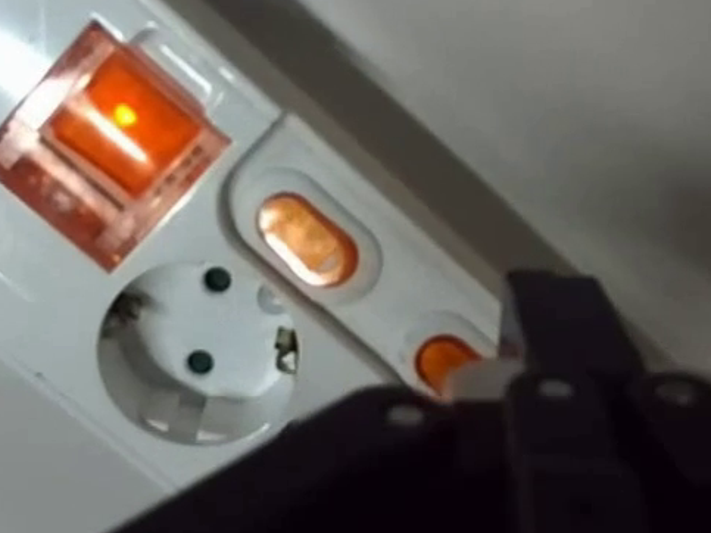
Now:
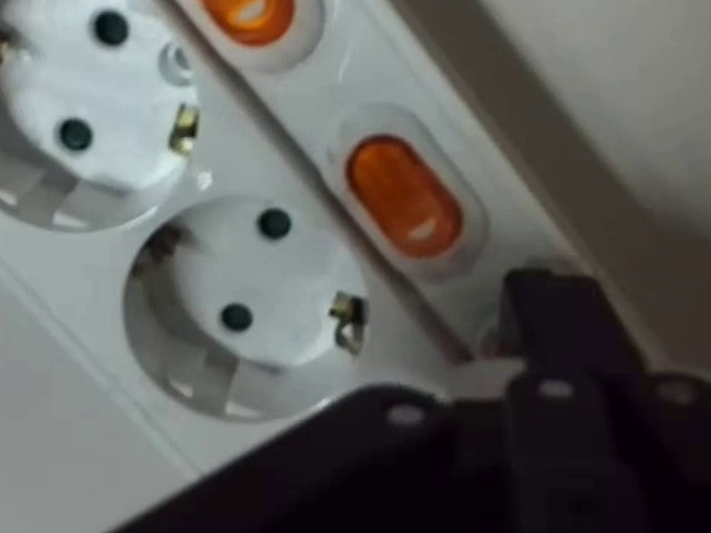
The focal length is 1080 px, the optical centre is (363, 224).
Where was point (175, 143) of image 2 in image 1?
[280, 362]
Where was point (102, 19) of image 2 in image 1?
[210, 274]
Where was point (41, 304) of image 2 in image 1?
hidden
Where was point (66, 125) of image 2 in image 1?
[192, 357]
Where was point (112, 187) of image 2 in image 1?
[232, 398]
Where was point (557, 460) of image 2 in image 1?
on the gripper
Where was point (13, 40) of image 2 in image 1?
[145, 301]
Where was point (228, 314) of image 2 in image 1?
hidden
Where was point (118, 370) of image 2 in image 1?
out of view
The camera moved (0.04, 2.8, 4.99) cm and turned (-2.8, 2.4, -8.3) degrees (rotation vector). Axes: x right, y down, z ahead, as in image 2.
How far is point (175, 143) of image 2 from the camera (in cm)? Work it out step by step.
In image 1: (280, 362)
Lens distortion: small
Corrected for the turn = (280, 362) rotated by (2.8, -2.4, 8.3) degrees = (220, 293)
Shift in y = 293 - 143 = 150 px
Pixels from centre = 293 - 224 = 69 px
Depth = (focal length * move down - pixels from centre * move ahead) / shift = (1080 * 2.8 - 69 * 4.99) / 150 = (3024 - 344.31) / 150 = 2679.69 / 150 = 17.9 cm
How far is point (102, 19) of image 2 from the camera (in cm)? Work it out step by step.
In image 1: (210, 274)
Lens distortion: small
Corrected for the turn = (210, 274) rotated by (2.8, -2.4, 8.3) degrees = (162, 195)
Shift in y = 195 - 19 = 176 px
Pixels from centre = 195 - 224 = -29 px
Depth = (focal length * move down - pixels from centre * move ahead) / shift = (1080 * 2.8 - (-29) * 4.99) / 176 = (3024 - (-144.71)) / 176 = 3168.71 / 176 = 18.0 cm
